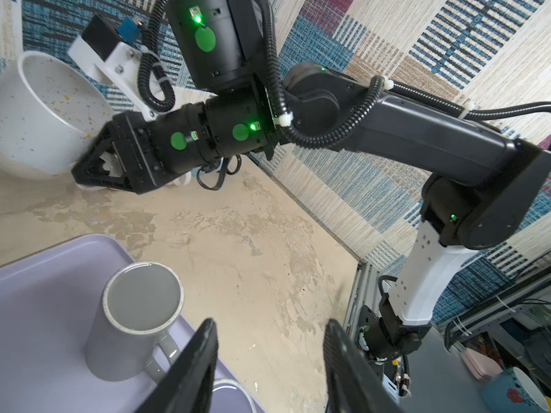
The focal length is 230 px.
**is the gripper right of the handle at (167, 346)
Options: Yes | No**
Yes

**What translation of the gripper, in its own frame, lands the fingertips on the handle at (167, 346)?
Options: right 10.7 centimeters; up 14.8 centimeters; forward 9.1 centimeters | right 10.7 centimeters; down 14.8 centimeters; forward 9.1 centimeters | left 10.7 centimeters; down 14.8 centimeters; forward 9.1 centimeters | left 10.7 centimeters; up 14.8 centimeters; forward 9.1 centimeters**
left 10.7 centimeters; down 14.8 centimeters; forward 9.1 centimeters

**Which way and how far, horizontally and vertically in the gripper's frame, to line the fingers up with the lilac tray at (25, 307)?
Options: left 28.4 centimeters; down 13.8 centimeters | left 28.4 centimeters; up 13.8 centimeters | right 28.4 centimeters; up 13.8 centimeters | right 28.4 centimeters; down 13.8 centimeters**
left 28.4 centimeters; down 13.8 centimeters

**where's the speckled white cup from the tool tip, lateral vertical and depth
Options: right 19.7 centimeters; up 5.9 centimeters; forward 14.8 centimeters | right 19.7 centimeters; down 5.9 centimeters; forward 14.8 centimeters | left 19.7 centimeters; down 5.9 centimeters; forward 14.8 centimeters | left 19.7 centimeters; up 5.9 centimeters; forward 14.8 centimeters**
left 19.7 centimeters; up 5.9 centimeters; forward 14.8 centimeters

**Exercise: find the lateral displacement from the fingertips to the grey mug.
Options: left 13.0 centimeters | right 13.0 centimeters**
left 13.0 centimeters

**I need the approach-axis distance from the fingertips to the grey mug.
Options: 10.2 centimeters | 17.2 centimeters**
10.2 centimeters

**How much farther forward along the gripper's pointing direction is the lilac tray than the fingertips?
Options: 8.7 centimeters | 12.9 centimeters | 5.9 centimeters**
12.9 centimeters

